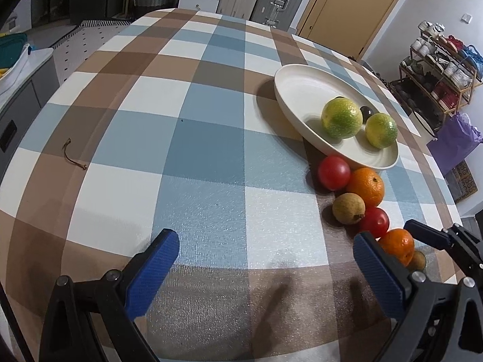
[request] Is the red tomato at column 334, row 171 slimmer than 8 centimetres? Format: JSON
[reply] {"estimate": true}
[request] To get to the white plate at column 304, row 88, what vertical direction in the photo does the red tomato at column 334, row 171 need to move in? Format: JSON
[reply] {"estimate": "up"}
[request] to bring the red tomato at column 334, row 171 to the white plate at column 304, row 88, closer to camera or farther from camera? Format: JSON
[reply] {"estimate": "farther"}
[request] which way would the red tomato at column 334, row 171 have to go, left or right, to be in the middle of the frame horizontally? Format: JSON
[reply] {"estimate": "left"}
